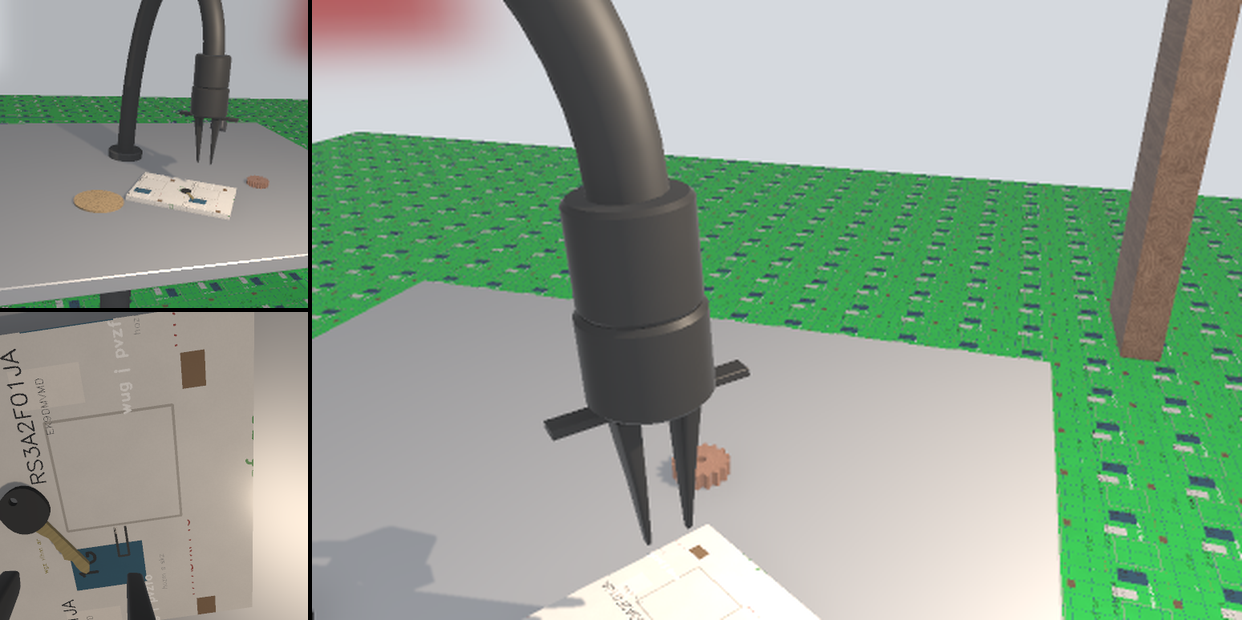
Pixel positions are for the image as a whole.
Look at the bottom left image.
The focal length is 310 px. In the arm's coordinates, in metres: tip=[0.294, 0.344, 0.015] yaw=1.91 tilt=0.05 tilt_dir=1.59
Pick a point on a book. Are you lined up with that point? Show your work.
Book: pixel (100, 460)
Going straight down, the gripper lands at: (87, 477)
Offset right in the image ≈ 0.006 m
Offset up in the image ≈ 0.007 m
Image right, in the arm's axes = (cos(yaw), sin(yaw)) = (cos(1.91), sin(1.91)) = (-0.333, 0.943)
Image up, in the arm's axes = (-sin(yaw), cos(yaw)) = (-0.943, -0.333)
Move = offset right × image right + offset up × image up = 0.006 × (-0.333, 0.943) + 0.007 × (-0.943, -0.333) = (-0.009, 0.003) m
Target = tip + move = (0.294, 0.344) + (-0.009, 0.003) = (0.285, 0.347) m
Length of the move = √((-0.009)² + 0.003²) = 0.009 m
Lined up (within 0.02 m)? 0.009 < 0.02, so yes
